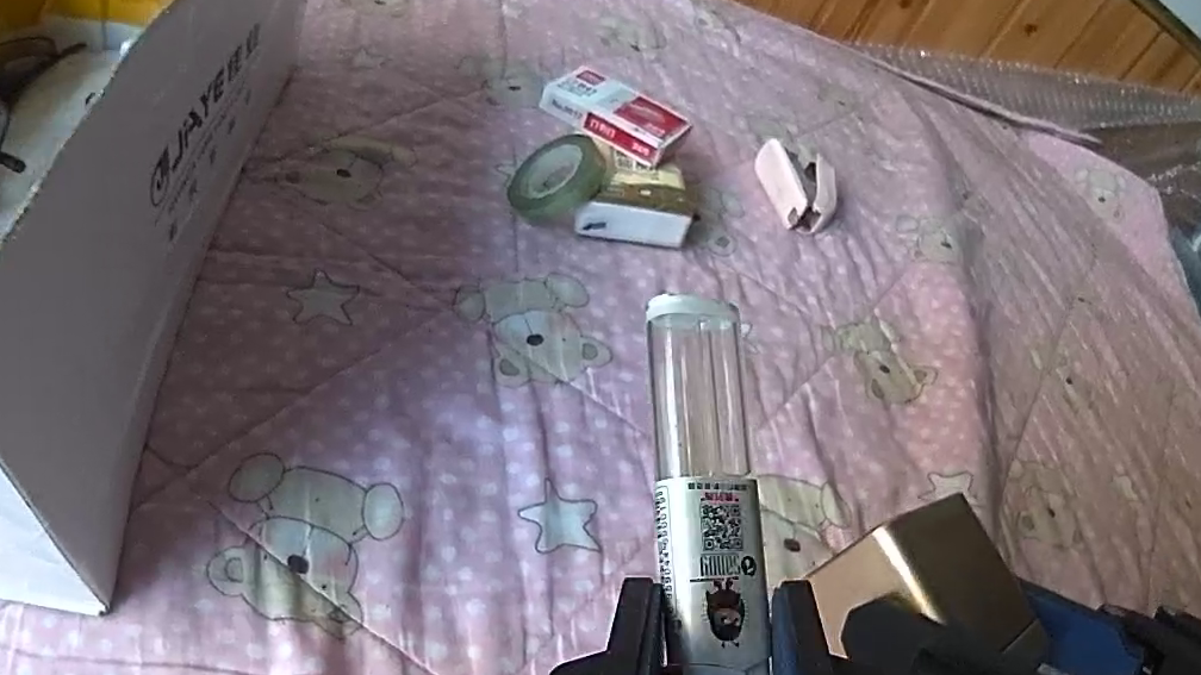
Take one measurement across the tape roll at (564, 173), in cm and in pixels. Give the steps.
Actual size ≈ 4.6 cm
Edges: (518, 213), (596, 146)
Size in pixels = √((596 - 518)² + (213 - 146)²) = 103 px
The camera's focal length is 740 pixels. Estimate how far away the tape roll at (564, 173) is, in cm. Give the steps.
Distance from the camera = focal length × actual size / size in pixels = 740 × 4.6 / 103 = 33.0 cm
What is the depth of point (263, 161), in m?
0.276
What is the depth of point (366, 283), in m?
0.264
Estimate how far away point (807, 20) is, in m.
0.623
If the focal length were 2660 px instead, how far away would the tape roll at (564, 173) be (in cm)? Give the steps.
Distance from the camera = focal length × actual size / size in pixels = 2660 × 4.6 / 103 = 118.8 cm
